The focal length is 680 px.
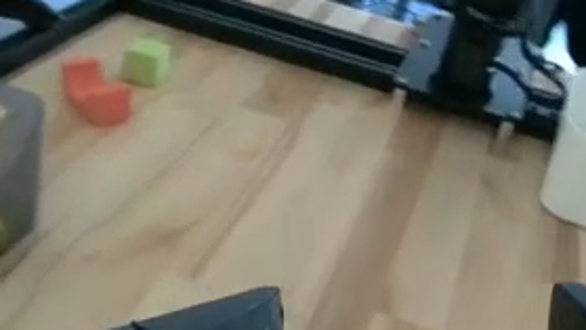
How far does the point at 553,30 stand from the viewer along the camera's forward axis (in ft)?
7.179

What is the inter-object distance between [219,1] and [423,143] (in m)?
0.292

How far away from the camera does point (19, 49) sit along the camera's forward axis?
616 mm

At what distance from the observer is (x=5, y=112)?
459 mm

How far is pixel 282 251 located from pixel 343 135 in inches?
6.67

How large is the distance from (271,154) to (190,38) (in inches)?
8.47

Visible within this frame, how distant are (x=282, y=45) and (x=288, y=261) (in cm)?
31.2

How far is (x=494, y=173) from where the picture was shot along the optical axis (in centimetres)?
58.7

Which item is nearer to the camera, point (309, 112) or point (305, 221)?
point (305, 221)

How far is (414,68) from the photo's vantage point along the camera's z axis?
685 mm

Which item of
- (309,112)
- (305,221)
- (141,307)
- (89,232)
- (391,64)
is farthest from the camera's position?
(391,64)

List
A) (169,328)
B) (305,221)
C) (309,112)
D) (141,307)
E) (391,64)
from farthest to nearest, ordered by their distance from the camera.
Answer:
(391,64), (309,112), (305,221), (141,307), (169,328)

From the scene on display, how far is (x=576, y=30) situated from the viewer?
217.1 cm

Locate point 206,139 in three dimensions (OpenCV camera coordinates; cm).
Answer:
(-6.9, -2.0, 56.6)

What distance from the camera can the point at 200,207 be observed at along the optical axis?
0.491m

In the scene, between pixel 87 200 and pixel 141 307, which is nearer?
pixel 141 307

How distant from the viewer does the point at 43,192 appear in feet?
1.578

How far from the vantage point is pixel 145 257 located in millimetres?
441

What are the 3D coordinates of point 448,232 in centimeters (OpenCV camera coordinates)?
(11.9, 5.1, 50.8)

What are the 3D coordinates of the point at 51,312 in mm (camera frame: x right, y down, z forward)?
(-136, 84, 394)

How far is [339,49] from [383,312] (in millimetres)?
376

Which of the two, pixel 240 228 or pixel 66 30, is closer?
pixel 240 228

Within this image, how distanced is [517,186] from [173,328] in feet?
1.758
